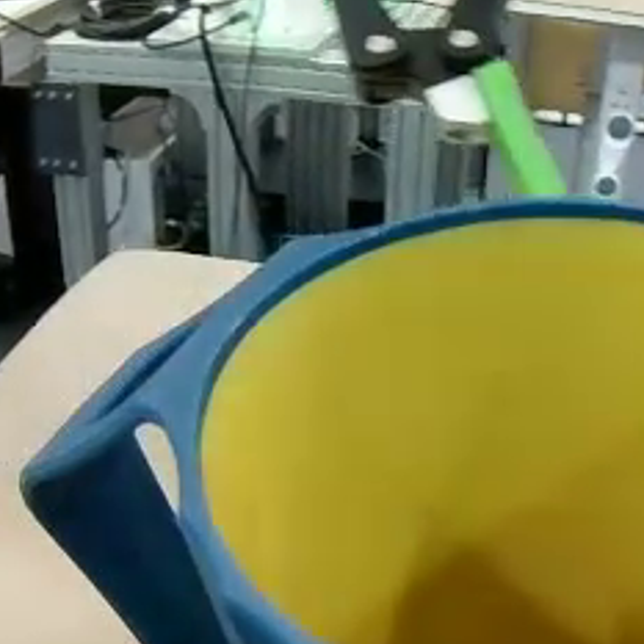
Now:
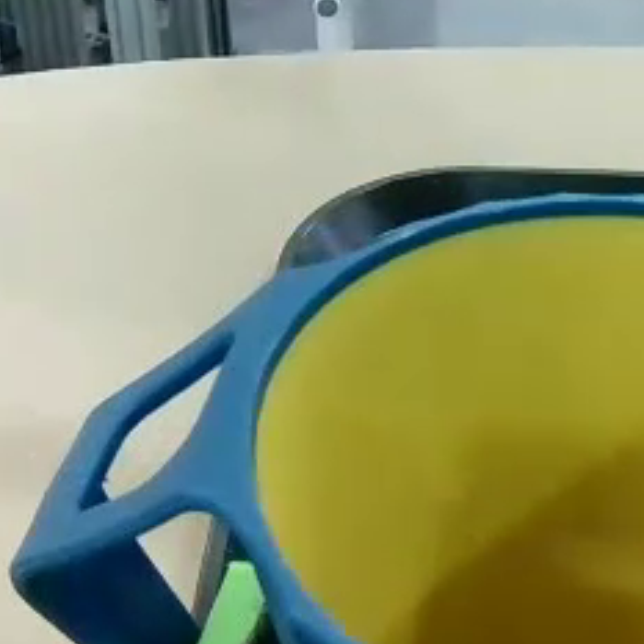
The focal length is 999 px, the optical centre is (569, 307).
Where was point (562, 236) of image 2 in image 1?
moved
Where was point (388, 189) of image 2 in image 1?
out of view
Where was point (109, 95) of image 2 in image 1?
hidden
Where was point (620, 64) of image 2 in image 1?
out of view
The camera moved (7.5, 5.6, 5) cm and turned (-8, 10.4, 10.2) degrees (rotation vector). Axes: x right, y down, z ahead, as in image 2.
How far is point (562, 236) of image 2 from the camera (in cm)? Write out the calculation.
In image 1: it moved, so can't triangulate
Depth ~ 11.7 cm
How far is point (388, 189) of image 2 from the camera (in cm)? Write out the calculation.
In image 1: out of view, so can't triangulate
Depth ~ 32.9 cm
